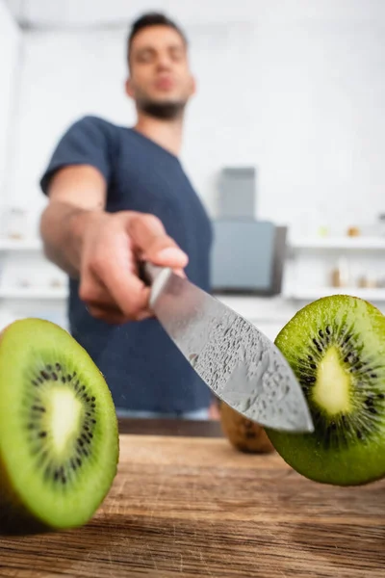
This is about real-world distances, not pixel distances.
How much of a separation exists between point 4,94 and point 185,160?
1234 mm

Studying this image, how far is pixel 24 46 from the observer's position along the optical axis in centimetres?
325

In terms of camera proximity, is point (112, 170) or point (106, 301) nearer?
point (106, 301)

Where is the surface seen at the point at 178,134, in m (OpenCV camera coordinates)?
(-0.05, -0.50, 1.54)

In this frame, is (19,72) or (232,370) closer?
(232,370)

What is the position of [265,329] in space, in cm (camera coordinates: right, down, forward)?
(38, 21, 249)

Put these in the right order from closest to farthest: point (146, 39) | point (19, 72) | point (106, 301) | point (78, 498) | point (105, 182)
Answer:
1. point (78, 498)
2. point (106, 301)
3. point (105, 182)
4. point (146, 39)
5. point (19, 72)

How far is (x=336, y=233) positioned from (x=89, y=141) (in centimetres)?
207

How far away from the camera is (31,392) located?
26 centimetres

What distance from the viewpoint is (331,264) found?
285 centimetres

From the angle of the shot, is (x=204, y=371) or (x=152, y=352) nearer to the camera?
(x=204, y=371)

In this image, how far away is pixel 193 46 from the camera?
3.12 metres

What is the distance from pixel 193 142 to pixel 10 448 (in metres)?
2.98

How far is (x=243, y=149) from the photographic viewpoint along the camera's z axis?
3.01m

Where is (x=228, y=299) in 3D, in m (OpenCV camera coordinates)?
(0.20, 0.06, 2.63)

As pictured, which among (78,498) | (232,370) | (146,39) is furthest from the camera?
(146,39)

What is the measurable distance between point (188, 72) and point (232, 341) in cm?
149

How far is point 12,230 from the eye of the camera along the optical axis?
9.71 ft

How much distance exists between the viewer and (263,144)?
3010mm

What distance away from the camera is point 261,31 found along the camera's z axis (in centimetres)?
308

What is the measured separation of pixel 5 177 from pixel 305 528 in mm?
3221

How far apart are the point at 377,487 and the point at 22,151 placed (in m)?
3.24

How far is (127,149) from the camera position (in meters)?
1.20
